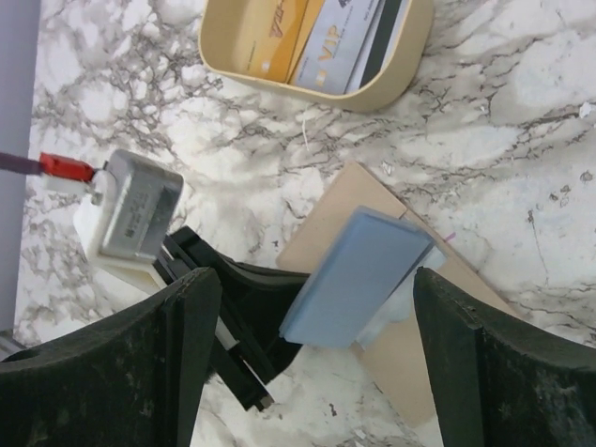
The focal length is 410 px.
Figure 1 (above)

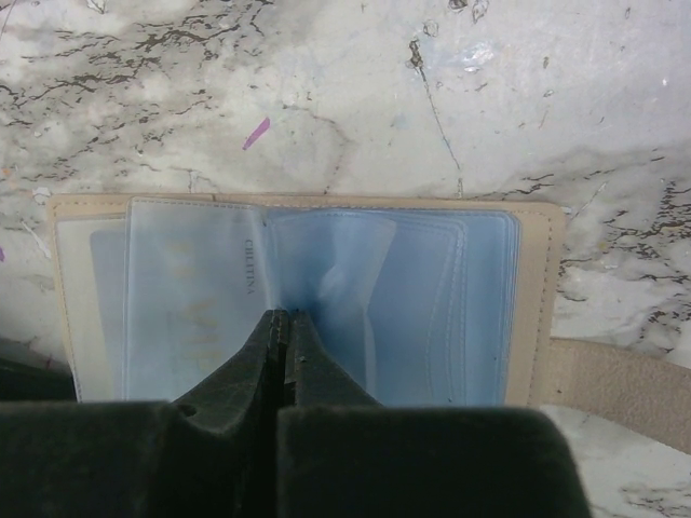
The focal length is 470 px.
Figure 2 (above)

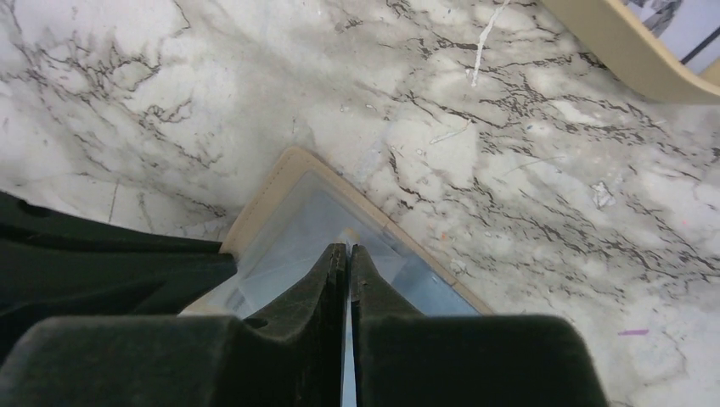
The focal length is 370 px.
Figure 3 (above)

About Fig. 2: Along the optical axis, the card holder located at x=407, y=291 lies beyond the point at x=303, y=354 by 4.2 cm.
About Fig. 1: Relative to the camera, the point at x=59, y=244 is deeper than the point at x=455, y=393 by 48.4 cm.
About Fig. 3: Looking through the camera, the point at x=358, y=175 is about 17.7 cm away.
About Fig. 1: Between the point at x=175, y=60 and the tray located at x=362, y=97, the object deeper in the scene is the point at x=175, y=60.
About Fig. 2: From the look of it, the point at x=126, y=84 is 14.1 cm from the camera.
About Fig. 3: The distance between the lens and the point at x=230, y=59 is 17.9 cm.
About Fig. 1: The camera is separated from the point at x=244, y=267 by 25.6 cm.
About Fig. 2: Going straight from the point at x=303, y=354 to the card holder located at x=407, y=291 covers 5.2 cm.
